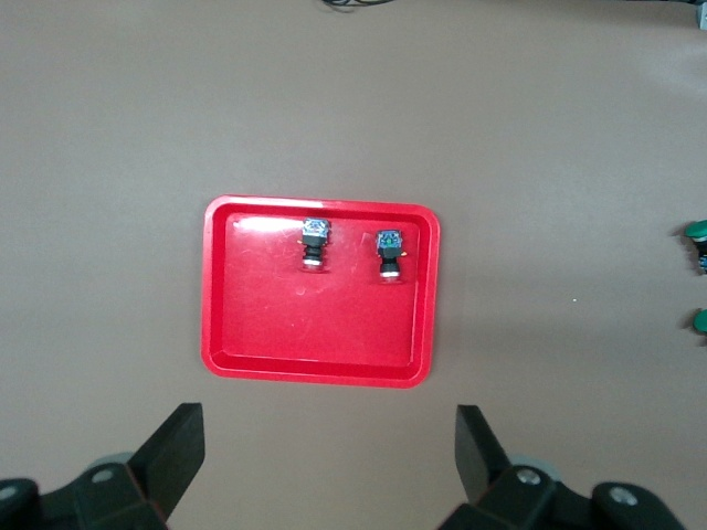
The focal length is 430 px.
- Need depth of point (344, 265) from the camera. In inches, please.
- Around 25.0 in.
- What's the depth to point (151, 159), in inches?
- Depth: 24.5 in.
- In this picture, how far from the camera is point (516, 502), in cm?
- Looks like 9.6 cm.
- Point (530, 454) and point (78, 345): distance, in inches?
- Around 28.1 in.
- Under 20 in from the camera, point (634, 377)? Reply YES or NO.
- NO.
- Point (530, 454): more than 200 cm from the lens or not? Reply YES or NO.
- NO.
